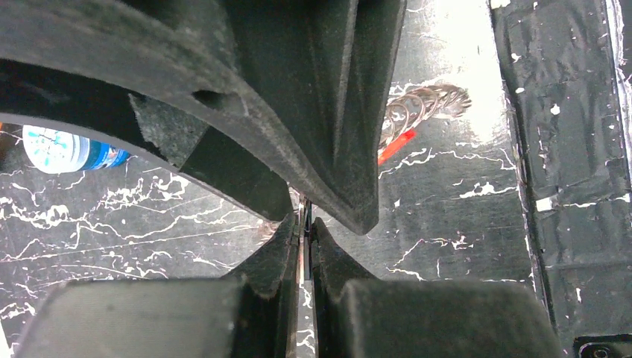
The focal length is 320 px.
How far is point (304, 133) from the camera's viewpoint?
0.08 m

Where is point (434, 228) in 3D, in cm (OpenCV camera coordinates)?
(10.9, 4.1, 28.2)

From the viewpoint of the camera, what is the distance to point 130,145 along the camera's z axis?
0.09 meters

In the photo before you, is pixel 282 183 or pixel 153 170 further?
pixel 153 170

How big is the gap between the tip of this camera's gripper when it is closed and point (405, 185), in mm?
160

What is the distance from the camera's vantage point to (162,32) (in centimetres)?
4.3

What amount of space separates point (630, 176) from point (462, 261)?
135 mm

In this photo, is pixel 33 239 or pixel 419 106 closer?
pixel 419 106

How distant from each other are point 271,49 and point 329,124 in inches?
1.04

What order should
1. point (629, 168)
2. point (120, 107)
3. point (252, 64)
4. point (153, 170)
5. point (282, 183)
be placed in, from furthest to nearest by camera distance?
point (153, 170), point (629, 168), point (282, 183), point (120, 107), point (252, 64)

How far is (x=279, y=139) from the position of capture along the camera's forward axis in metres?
0.07

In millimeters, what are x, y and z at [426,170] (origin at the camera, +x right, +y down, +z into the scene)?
(100, -10, 277)

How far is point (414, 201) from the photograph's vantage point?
28.3 centimetres

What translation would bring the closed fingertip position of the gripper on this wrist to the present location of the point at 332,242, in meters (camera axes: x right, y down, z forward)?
(0.010, 0.002, -0.043)

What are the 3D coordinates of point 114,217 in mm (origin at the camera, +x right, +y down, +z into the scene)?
(-235, 42, 384)

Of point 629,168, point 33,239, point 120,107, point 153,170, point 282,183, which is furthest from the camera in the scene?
point 33,239

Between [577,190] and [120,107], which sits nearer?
[120,107]

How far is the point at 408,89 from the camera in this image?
27.1cm

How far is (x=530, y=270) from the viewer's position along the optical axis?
26.5 centimetres

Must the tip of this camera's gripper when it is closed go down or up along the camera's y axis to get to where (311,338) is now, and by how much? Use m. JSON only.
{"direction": "down", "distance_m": 0.145}

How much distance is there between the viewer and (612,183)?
24.2 centimetres

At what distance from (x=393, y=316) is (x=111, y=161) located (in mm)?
389

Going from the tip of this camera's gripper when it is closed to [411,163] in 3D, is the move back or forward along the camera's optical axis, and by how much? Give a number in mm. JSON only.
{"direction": "forward", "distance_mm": 130}

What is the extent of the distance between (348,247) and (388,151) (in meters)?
0.10

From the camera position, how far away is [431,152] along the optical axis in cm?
27.4

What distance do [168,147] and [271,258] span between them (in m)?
0.05

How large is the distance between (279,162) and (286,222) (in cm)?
5.5
